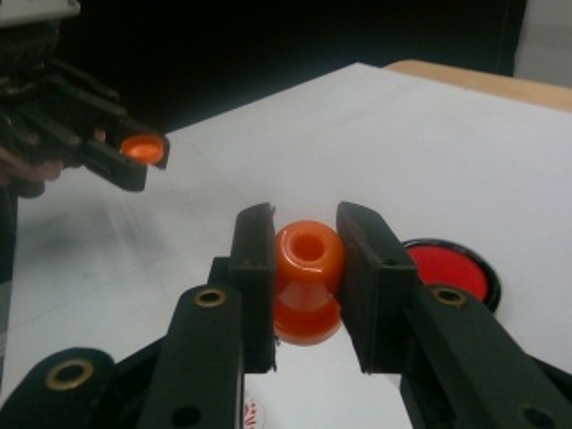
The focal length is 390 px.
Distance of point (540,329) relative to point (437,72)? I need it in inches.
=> 18.2
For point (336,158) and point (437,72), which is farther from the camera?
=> point (437,72)
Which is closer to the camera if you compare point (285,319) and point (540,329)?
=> point (285,319)
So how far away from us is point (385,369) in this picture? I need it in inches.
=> 3.1
